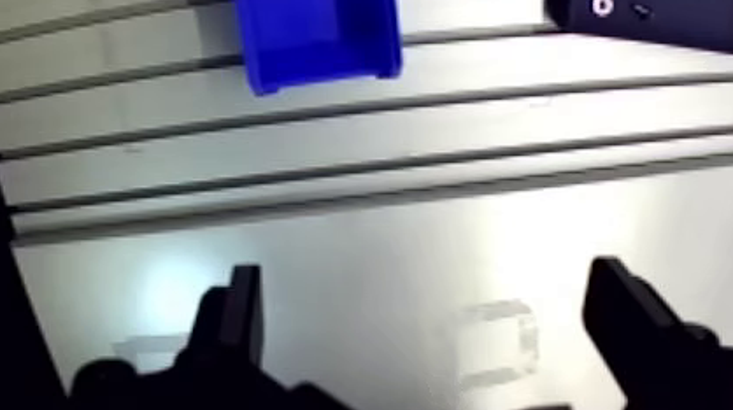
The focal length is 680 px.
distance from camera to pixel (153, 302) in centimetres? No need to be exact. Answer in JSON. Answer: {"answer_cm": 56}
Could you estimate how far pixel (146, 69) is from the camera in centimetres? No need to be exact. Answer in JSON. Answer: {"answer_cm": 49}
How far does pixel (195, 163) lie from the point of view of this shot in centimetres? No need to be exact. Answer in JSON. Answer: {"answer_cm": 52}
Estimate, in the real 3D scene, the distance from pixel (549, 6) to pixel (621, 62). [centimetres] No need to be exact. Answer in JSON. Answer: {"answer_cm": 8}
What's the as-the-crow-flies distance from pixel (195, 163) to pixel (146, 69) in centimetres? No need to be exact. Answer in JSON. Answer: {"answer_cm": 9}
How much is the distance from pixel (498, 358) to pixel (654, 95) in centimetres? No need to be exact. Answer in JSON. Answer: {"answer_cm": 28}
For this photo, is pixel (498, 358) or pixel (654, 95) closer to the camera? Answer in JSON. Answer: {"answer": "pixel (654, 95)"}
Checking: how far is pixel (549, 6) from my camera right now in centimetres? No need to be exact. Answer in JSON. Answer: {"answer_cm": 49}
